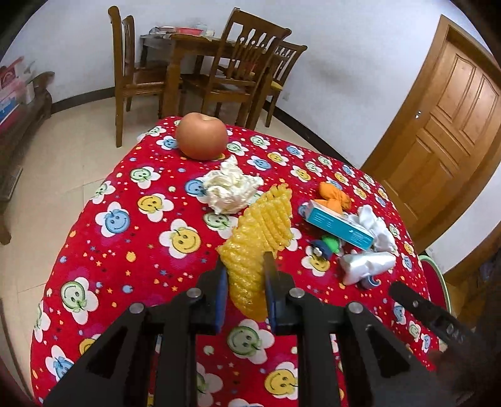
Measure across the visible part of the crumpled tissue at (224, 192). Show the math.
Physical size ≈ 4.8 cm
Edge pixels: (209, 207), (243, 174)
Size in pixels = √((243 − 209)² + (207 − 174)²) = 47 px
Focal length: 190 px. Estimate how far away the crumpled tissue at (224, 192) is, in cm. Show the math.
Depth = focal length × physical size ÷ size in pixels = 190 × 4.8 ÷ 47 = 19.4 cm
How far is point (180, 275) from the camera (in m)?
0.150
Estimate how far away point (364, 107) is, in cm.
129.2
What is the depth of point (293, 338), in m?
0.138
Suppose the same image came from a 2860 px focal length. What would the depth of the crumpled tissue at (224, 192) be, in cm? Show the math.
Depth = focal length × physical size ÷ size in pixels = 2860 × 4.8 ÷ 47 = 292.1 cm
